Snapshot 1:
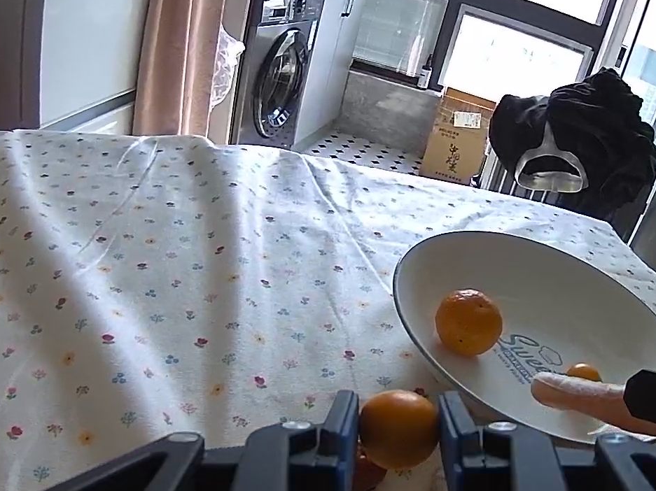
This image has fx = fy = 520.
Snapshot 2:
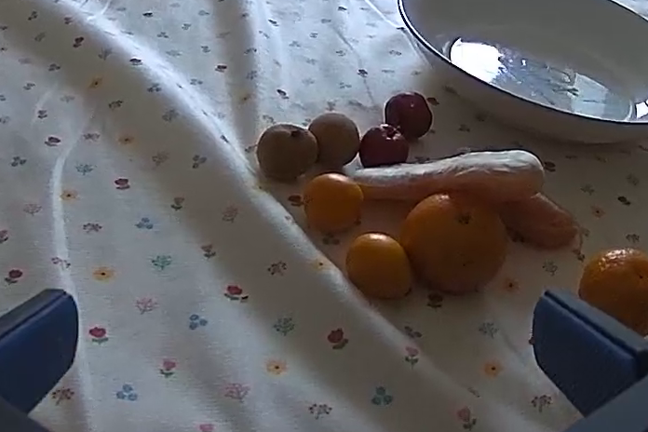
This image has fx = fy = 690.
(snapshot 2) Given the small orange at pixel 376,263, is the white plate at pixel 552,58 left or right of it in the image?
right

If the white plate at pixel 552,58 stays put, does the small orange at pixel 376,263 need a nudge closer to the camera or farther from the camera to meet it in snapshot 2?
farther

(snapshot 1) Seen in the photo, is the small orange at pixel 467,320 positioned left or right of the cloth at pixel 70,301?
right

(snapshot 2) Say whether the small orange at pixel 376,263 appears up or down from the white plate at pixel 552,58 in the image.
down

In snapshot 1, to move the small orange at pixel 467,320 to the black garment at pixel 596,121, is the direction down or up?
up

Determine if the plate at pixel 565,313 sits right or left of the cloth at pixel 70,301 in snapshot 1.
right

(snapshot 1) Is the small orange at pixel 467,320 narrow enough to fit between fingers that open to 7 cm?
Yes

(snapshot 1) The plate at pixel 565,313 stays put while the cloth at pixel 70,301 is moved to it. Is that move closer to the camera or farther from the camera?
farther

